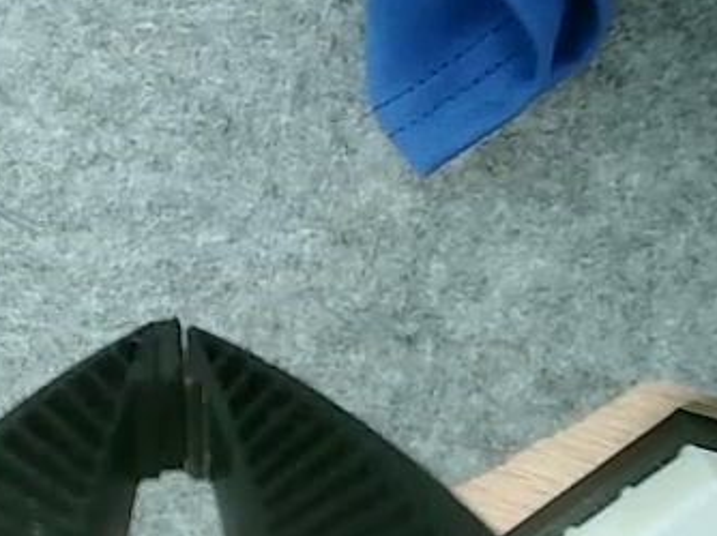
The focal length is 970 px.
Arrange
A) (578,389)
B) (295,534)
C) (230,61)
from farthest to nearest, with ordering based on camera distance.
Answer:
(578,389)
(230,61)
(295,534)

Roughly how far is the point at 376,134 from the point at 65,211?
0.069 metres

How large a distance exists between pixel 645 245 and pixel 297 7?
0.279 feet

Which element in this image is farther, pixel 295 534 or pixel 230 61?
pixel 230 61

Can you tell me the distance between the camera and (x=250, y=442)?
0.351 ft

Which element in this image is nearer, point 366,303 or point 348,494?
point 348,494

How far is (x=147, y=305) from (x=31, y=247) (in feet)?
0.094

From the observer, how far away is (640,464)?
226 mm

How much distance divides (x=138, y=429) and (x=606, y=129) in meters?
0.120

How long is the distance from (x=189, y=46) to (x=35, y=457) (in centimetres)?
11.2

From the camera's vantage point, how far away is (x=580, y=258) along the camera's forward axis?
20.6 cm

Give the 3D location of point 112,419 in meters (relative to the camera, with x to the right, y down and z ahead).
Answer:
(-0.028, 0.017, 0.108)

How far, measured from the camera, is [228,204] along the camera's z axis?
204 millimetres

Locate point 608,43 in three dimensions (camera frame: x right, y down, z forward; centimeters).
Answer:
(4.8, -4.3, 19.1)

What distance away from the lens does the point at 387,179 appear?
202 mm

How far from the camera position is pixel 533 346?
21.3 cm

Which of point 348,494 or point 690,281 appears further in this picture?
point 690,281

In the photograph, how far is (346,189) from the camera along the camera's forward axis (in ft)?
0.667

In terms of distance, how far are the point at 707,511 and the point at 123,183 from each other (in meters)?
0.135

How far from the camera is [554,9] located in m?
0.170

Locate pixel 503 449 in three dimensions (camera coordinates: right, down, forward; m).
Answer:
(0.031, 0.039, 0.221)

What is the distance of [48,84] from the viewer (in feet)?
0.639

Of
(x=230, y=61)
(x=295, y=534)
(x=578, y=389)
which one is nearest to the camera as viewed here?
(x=295, y=534)
